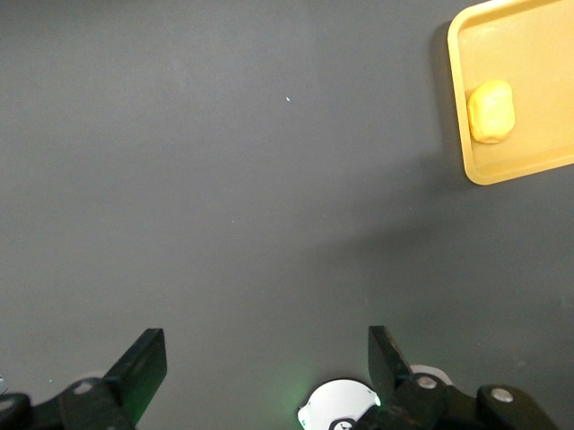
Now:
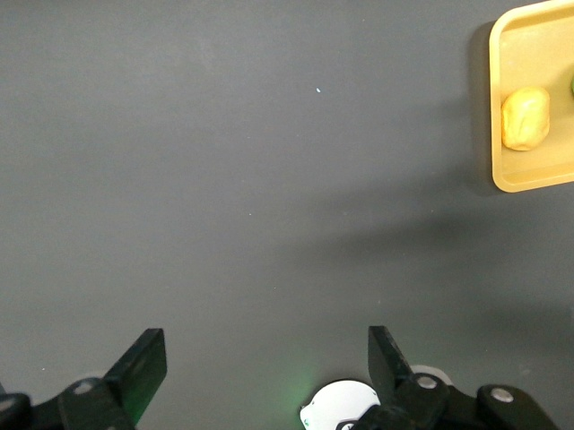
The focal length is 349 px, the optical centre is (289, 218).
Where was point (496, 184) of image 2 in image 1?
[470, 178]
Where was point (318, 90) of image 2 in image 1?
[288, 98]
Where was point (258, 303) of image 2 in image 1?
[248, 307]
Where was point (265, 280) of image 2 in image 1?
[252, 285]
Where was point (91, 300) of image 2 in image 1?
[89, 313]
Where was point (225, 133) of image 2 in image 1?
[203, 146]
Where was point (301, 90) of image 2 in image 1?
[272, 101]
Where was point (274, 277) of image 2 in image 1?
[261, 281]
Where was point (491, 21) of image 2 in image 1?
[448, 21]
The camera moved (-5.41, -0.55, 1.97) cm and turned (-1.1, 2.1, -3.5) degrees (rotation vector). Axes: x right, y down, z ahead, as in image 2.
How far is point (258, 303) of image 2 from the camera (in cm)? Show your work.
Same point in image 1: (248, 307)
Lens distortion: small
Without the rotation = (248, 307) rotated by (1.1, -2.1, 3.5) degrees = (230, 297)
Parallax in x = 230 − 258 = -28 px
Pixels from centre = 230 − 289 = -59 px
Depth = (focal length × move right − pixels from centre × move ahead) / parallax = (349 × (-5.41) − (-59) × 1.97) / (-28) = (-1888.09 − (-116.23)) / (-28) = -1771.86 / (-28) = 63.3 cm
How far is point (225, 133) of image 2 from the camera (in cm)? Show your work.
Same point in image 1: (203, 146)
Lens distortion: small
Without the rotation = (203, 146) rotated by (1.1, -2.1, 3.5) degrees = (194, 133)
Parallax in x = 194 − 225 = -31 px
Pixels from centre = 194 − 289 = -95 px
Depth = (focal length × move right − pixels from centre × move ahead) / parallax = (349 × (-5.41) − (-95) × 1.97) / (-31) = (-1888.09 − (-187.15)) / (-31) = -1700.94 / (-31) = 54.9 cm
